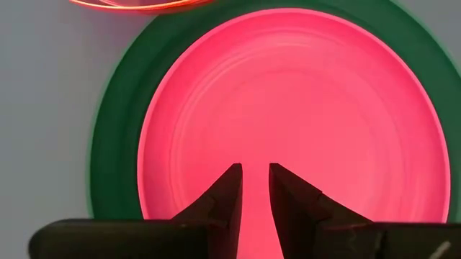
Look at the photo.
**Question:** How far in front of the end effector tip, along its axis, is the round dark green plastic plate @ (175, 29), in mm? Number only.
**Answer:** 54

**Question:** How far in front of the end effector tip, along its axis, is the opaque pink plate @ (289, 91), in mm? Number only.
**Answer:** 56

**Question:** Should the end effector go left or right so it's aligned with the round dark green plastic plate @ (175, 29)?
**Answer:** left

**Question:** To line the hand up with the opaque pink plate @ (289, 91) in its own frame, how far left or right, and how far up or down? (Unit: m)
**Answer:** right by 0.027 and up by 0.028

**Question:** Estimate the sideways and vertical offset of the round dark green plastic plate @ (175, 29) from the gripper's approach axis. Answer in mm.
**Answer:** left by 44 and up by 65

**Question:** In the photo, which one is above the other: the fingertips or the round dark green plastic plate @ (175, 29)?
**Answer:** the round dark green plastic plate @ (175, 29)

